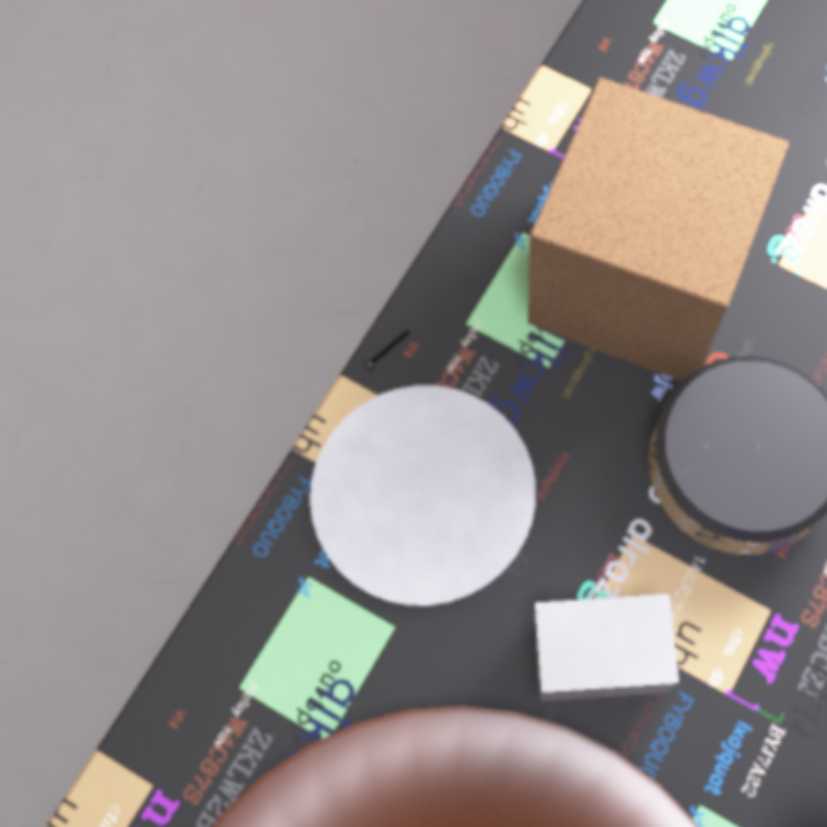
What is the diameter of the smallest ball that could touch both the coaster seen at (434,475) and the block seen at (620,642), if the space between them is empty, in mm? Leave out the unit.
25
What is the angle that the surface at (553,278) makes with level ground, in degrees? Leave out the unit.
90
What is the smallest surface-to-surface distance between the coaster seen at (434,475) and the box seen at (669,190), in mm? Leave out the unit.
45
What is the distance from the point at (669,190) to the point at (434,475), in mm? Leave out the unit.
167
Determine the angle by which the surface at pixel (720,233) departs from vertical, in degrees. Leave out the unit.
90
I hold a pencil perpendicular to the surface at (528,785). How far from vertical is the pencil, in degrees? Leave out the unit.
9
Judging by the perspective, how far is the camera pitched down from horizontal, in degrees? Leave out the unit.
72
